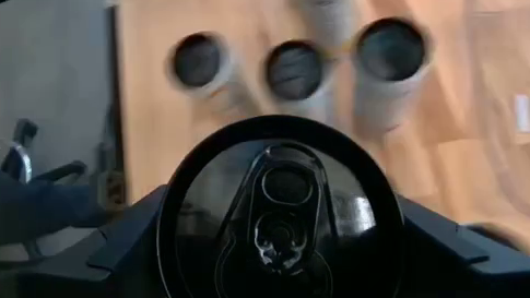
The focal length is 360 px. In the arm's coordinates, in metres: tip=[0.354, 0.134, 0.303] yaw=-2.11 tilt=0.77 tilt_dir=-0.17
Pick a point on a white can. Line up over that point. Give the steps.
White can: pixel (389, 49)
Where the gripper would land: (268, 197)
Offset right in the picture ≈ 0.060 m
Offset up in the picture ≈ 0.135 m
Picture right, in the arm's axes = (cos(yaw), sin(yaw)) = (cos(-2.11), sin(-2.11)) = (-0.513, -0.858)
Picture up, in the arm's axes = (-sin(yaw), cos(yaw)) = (0.858, -0.513)
Move = offset right × picture right + offset up × picture up = 0.060 × (-0.513, -0.858) + 0.135 × (0.858, -0.513) = (0.085, -0.121) m
Target = tip + move = (0.354, 0.134) + (0.085, -0.121) = (0.439, 0.013) m
Distance to move = √(0.085² + (-0.121)²) = 0.148 m
Lined up already (within 0.02 m)? 0.148 ≥ 0.02, so no
